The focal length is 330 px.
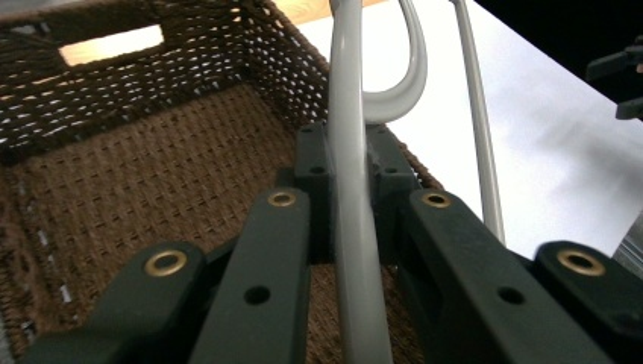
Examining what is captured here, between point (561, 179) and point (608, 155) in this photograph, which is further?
point (608, 155)

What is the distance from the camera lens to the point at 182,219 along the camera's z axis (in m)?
0.294

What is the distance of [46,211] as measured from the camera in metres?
0.272

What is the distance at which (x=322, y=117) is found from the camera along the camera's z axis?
1.013 feet

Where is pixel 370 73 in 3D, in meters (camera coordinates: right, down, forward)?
(0.072, -0.154, 0.468)

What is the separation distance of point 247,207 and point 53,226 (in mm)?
157

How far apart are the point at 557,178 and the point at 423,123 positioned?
192mm

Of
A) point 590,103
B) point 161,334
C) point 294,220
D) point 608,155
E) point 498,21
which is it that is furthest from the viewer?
point 498,21

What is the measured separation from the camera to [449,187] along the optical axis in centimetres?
38.4

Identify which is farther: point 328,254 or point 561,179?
point 561,179

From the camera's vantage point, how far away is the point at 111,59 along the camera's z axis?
0.959 ft

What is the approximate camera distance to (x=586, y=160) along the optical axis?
46.5cm

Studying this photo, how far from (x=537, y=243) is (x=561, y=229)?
0.157 ft

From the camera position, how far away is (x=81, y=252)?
0.260 metres

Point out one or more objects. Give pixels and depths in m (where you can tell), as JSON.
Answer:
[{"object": "hanger", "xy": [349, 91]}, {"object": "woven basket floor", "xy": [137, 197], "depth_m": 0.295}]

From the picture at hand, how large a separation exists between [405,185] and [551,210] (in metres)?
0.408

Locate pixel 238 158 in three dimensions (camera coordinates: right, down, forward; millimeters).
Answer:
(-84, -24, 340)

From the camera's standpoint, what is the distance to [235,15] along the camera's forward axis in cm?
33.9
